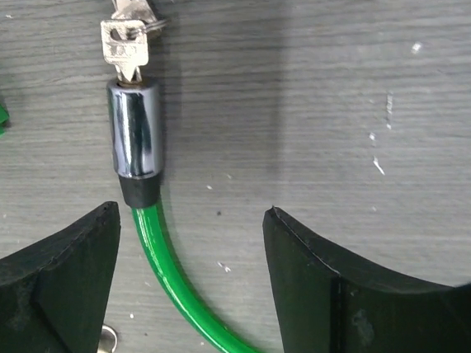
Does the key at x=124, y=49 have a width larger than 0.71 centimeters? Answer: yes
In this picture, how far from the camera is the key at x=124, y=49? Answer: 13.2 centimeters
